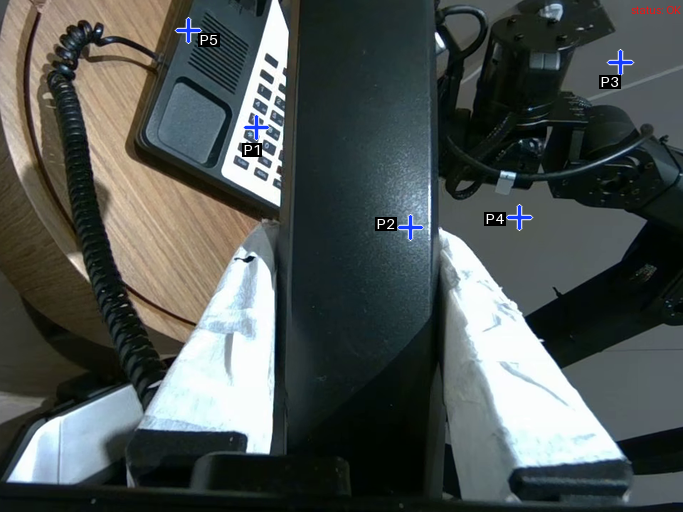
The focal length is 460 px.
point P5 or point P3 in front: Point P5
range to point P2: 97 mm
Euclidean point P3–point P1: 765 mm
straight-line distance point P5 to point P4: 847 mm
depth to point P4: 1034 mm
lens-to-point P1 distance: 408 mm
